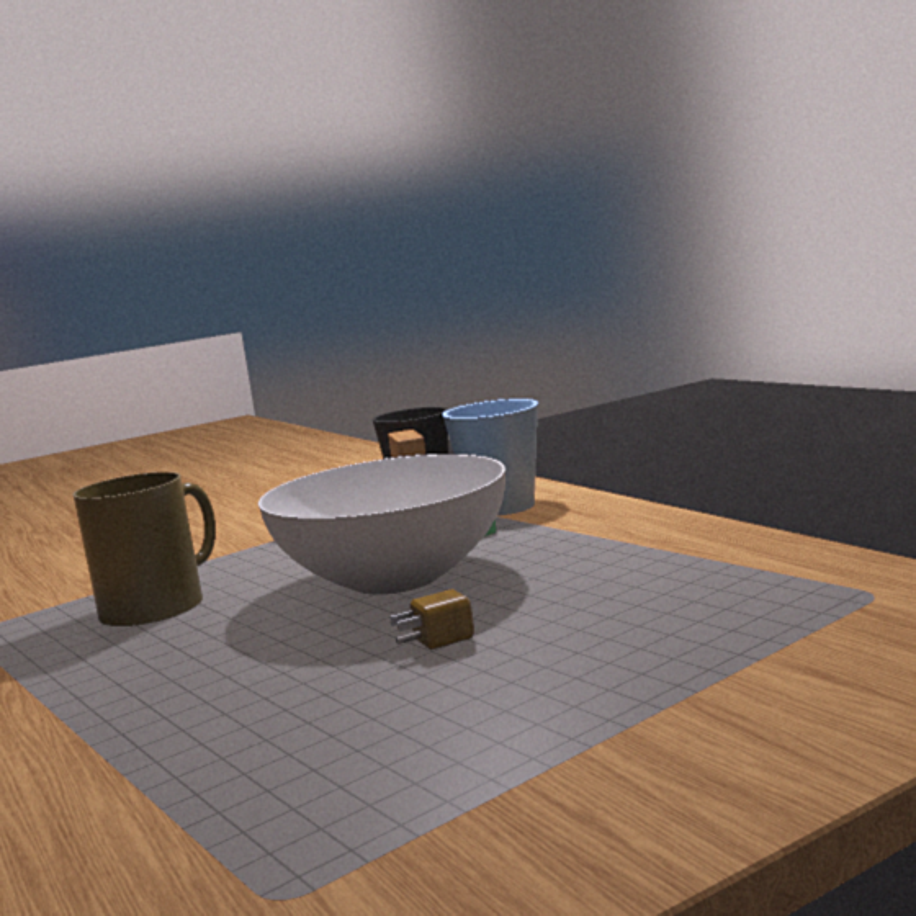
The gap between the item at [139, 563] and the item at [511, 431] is 22.5 cm.
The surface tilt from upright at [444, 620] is 2 degrees.
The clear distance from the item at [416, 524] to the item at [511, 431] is 6.9 cm.
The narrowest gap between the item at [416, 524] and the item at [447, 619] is 5.1 cm.
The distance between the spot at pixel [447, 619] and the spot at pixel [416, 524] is 8.4 cm.
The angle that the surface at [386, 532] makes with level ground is 77 degrees.
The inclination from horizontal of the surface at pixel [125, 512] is 90 degrees.
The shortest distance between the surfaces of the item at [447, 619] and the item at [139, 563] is 21.2 cm.
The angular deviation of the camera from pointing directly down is 79 degrees.
